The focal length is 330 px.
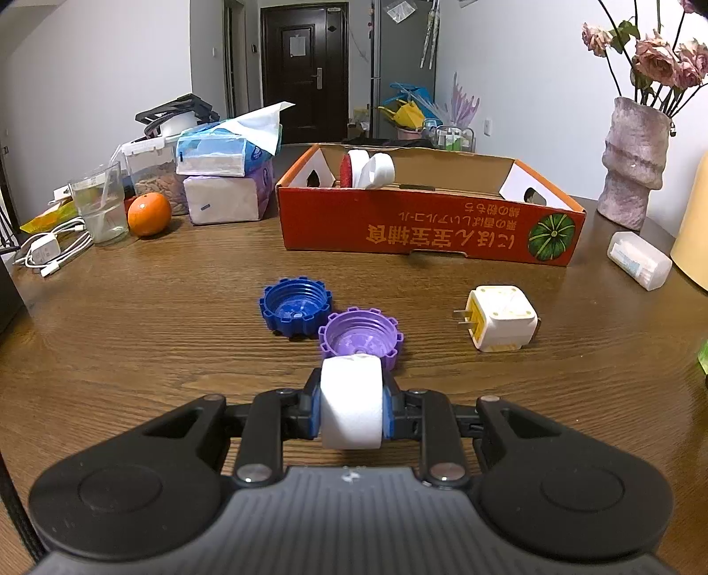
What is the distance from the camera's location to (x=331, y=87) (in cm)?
389.3

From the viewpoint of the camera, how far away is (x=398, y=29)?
2.152 m

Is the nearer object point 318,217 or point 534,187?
point 318,217

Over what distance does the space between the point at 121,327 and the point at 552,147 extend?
1413 millimetres

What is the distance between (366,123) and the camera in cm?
361.8

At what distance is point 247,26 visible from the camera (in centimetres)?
291.5

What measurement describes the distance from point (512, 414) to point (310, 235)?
0.913 ft

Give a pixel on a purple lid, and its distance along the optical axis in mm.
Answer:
[361, 339], 230 mm

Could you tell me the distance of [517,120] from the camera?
4.188ft

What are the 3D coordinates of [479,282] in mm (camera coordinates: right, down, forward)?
(121, -12, 301)

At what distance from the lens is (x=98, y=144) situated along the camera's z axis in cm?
207.1

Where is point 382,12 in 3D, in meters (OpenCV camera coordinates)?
(0.260, -2.413, 2.050)

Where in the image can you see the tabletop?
(177, 319)

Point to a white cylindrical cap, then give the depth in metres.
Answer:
[352, 400], 0.112 metres

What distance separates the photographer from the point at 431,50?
7.443ft

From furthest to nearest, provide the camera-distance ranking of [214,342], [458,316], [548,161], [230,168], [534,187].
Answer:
[548,161]
[534,187]
[230,168]
[458,316]
[214,342]

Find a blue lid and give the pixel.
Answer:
[295,308]

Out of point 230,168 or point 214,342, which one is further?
point 230,168

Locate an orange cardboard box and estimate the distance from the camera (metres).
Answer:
(425,226), 0.315 metres

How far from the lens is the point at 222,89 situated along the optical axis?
2.657 metres

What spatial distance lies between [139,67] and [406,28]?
89.18 inches

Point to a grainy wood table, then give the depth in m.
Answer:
(133, 319), 0.254 m

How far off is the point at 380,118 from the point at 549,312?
289.5 centimetres
